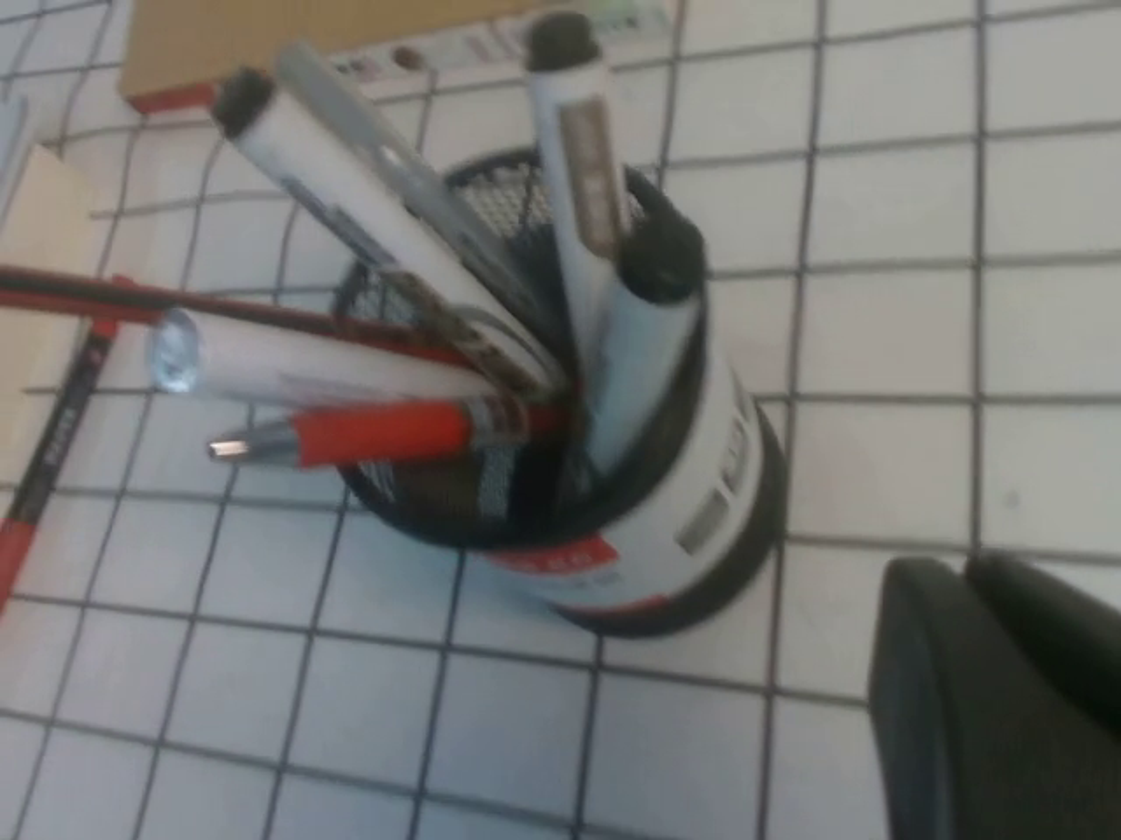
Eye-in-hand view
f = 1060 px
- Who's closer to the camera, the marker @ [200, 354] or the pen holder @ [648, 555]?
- The marker
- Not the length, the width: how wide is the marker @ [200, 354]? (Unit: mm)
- 14 millimeters
